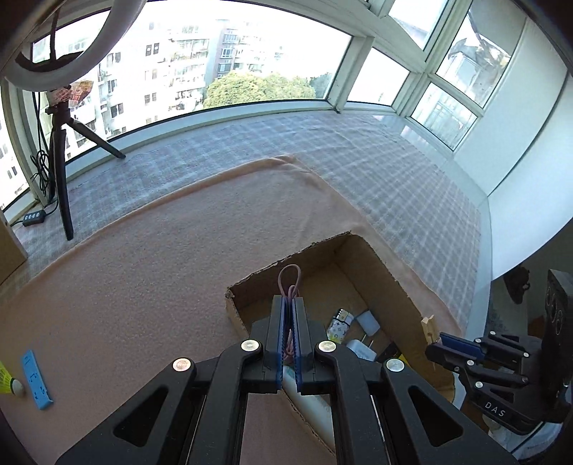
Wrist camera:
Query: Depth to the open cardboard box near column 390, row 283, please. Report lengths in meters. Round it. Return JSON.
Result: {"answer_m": 0.23}
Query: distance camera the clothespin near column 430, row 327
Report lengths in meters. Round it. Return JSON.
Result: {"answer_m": 0.16}
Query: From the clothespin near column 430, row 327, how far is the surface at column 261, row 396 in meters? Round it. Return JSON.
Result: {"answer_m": 0.17}
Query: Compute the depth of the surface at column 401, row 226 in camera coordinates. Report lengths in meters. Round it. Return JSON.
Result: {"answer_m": 0.40}
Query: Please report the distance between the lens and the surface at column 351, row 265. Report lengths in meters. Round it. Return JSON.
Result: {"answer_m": 0.27}
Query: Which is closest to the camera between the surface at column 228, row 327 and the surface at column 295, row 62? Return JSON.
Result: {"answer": "surface at column 228, row 327"}
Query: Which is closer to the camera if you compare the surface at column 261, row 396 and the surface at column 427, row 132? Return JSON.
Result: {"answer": "surface at column 261, row 396"}
